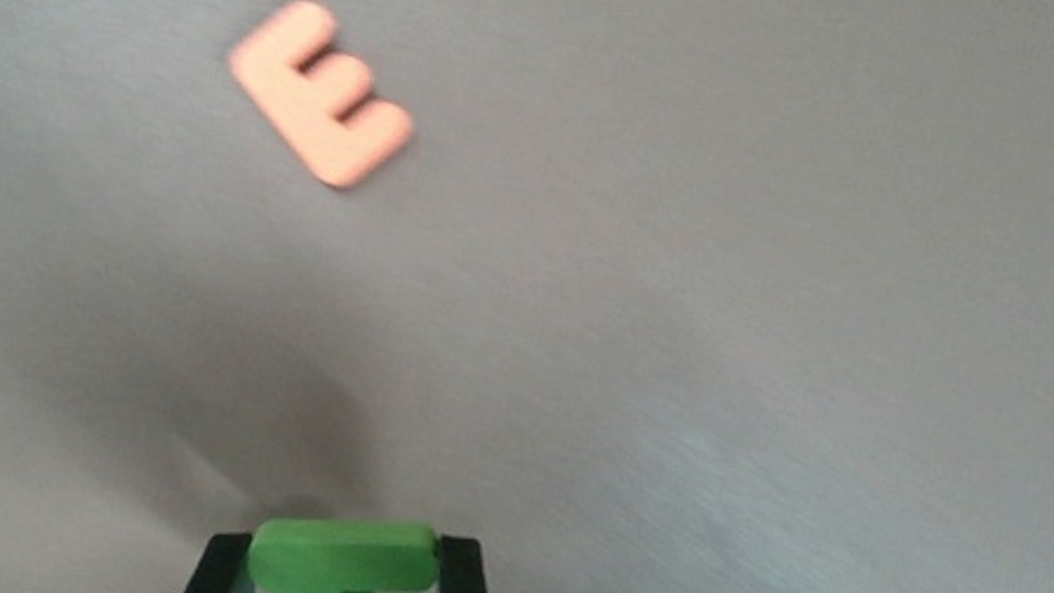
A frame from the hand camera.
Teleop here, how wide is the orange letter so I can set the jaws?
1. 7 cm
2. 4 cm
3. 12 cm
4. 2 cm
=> 4
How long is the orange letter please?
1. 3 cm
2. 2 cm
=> 1
